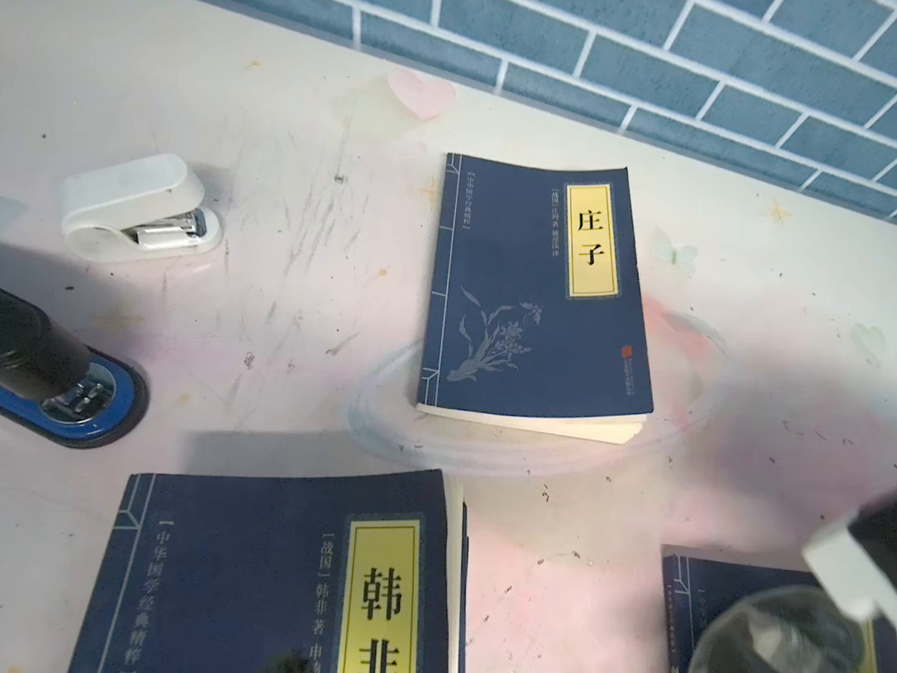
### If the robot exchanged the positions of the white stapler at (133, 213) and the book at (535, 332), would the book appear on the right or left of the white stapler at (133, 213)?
left

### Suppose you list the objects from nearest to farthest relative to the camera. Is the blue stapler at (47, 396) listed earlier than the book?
yes

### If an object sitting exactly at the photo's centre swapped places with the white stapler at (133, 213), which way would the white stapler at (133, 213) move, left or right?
right

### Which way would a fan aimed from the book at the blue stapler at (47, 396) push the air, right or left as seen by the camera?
left

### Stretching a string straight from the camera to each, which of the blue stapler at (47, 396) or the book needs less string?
the blue stapler

